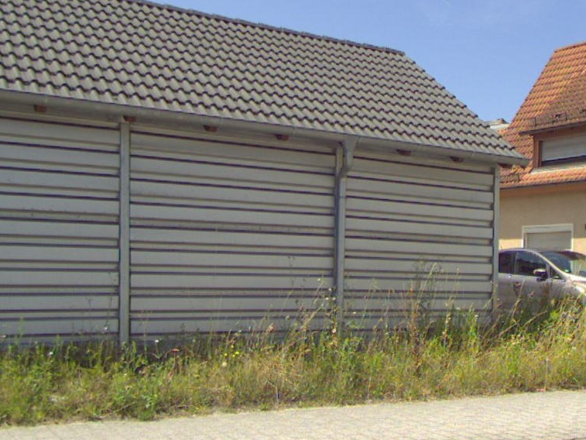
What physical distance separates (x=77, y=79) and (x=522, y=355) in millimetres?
6054

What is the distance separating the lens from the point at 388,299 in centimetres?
1001

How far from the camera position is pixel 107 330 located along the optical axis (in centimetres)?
839

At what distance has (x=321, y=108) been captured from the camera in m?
9.88

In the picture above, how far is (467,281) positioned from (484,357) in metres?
1.81

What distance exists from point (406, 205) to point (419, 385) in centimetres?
277

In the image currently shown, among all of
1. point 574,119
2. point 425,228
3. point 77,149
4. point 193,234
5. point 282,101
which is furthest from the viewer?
point 574,119

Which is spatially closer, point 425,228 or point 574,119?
point 425,228

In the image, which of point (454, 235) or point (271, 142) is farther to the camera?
point (454, 235)

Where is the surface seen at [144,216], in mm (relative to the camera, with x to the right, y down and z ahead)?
(-1668, -27, 8665)

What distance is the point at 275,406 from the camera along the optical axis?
7440 millimetres

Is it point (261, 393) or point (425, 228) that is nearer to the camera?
point (261, 393)

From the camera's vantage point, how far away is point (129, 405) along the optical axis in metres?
6.92

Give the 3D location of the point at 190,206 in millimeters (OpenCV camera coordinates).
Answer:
(-1183, -138, 8871)

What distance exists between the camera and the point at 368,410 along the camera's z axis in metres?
7.46

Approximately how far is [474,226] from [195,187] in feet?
14.0

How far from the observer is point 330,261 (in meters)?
9.72

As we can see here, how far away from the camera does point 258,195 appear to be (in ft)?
30.7

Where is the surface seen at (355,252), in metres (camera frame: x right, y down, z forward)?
(0.82, 0.42, 9.88)

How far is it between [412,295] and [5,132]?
536 centimetres

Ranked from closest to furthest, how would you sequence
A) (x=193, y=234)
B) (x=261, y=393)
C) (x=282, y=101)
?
(x=261, y=393)
(x=193, y=234)
(x=282, y=101)

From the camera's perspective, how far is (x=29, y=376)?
6965mm

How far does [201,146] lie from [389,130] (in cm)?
252
